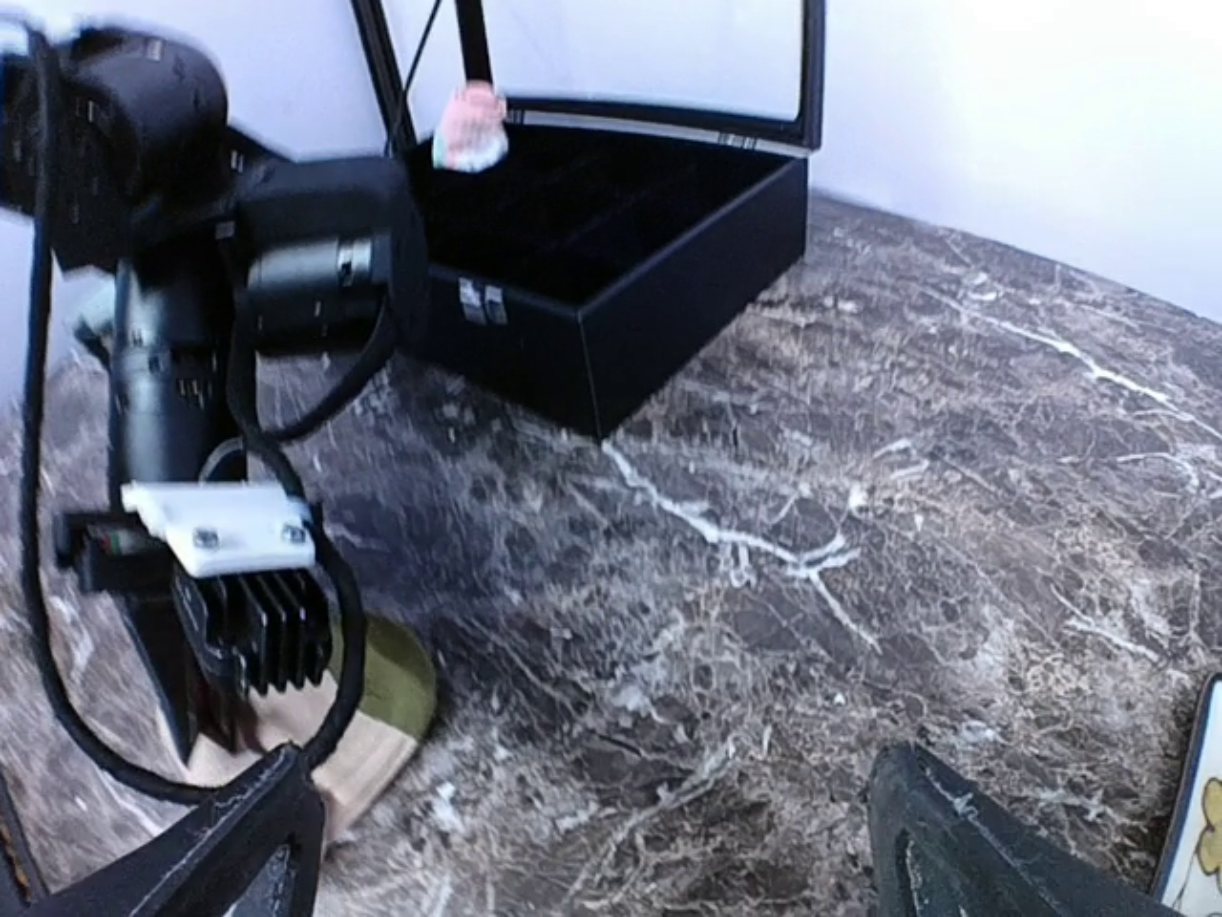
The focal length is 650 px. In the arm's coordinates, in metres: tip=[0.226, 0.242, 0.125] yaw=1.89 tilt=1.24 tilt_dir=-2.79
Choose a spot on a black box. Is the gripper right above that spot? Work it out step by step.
Black box: pixel (592, 258)
Spot straight below the gripper: (634, 892)
Error right in the picture ≈ -0.010 m
Error up in the picture ≈ 0.318 m
Picture right, in the arm's axes = (cos(yaw), sin(yaw)) = (cos(1.89), sin(1.89)) = (-0.314, 0.949)
Picture up, in the arm's axes = (-sin(yaw), cos(yaw)) = (-0.949, -0.314)
Move = error right × picture right + error up × picture up = -0.010 × (-0.314, 0.949) + 0.318 × (-0.949, -0.314) = (-0.299, -0.109) m
New position = tip + move = (0.226, 0.242) + (-0.299, -0.109) = (-0.073, 0.133) m
Distance to move = √((-0.299)² + (-0.109)²) = 0.318 m
Lined up (within 0.02 m)? 0.318 ≥ 0.02, so no
